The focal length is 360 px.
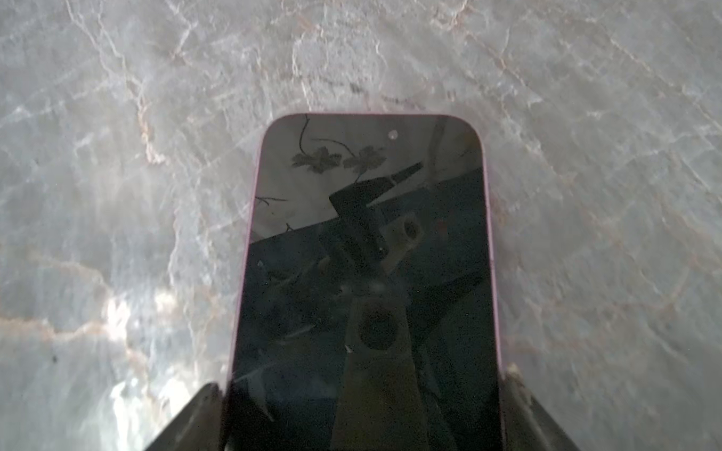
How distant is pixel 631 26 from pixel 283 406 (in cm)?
17.9

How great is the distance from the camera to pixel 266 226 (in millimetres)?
109

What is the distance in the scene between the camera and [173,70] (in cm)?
12.9

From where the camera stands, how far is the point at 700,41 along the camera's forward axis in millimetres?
139

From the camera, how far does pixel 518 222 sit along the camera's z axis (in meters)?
0.119

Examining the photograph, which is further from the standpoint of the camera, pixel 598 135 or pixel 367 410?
pixel 598 135

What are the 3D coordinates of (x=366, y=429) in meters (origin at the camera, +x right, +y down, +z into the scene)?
(0.002, 0.049, 0.096)

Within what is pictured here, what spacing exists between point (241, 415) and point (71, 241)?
0.243 feet

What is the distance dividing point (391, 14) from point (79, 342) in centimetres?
14.7

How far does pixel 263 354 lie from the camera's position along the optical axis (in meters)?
0.101

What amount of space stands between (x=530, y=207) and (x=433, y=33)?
0.235 feet

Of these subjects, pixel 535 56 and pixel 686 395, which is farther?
pixel 535 56

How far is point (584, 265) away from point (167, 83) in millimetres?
153

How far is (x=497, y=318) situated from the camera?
0.105 meters

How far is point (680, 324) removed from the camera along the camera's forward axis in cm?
11.3

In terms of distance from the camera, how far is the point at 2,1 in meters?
0.133

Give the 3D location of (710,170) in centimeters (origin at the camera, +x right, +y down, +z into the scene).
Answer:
(12.1, -1.8, 12.6)

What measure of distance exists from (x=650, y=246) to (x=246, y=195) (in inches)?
5.18

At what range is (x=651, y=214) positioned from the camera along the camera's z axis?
0.397 ft

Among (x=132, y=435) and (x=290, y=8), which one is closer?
(x=132, y=435)

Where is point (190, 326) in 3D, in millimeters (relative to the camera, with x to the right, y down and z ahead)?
(-50, 27, 108)
